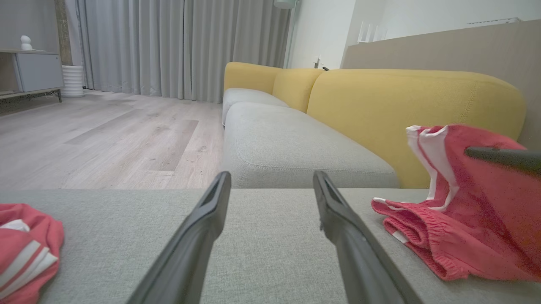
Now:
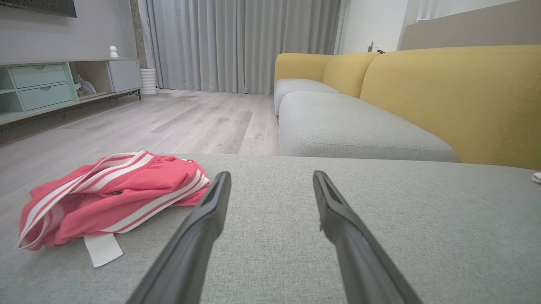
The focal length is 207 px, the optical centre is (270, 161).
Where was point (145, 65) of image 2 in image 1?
[70, 61]
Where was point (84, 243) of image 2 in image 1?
out of view
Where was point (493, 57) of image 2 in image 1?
[428, 81]
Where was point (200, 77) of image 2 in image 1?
[139, 79]
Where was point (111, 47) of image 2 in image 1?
[24, 37]
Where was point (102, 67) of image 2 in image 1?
[7, 61]
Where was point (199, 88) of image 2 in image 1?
[138, 92]
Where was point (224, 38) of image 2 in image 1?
[169, 40]
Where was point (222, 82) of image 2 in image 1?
[166, 86]
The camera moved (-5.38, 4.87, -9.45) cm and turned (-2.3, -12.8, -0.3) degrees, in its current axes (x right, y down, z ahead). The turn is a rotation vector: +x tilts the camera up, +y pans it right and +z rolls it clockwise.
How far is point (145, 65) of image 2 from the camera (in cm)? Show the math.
Match in image 1: (70, 61)
Lens distortion: too large to triangulate
Depth by eye ≈ 282.3 cm
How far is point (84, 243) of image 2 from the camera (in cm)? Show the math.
Match in image 1: out of view, so can't triangulate
Depth by eye ≈ 21.1 cm
